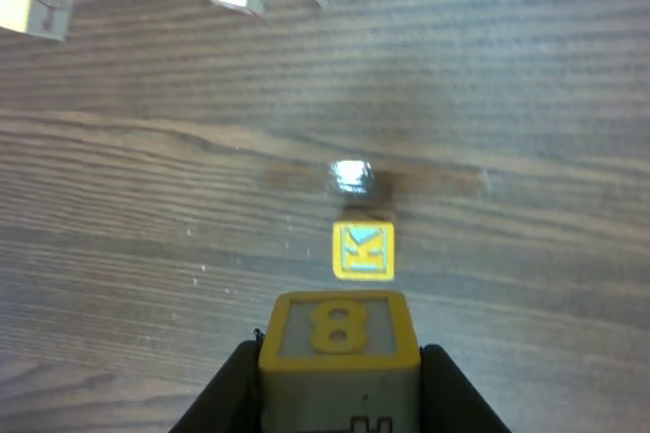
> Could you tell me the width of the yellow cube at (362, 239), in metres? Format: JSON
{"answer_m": 0.030}
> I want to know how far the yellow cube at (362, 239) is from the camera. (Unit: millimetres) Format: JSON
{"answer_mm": 233}
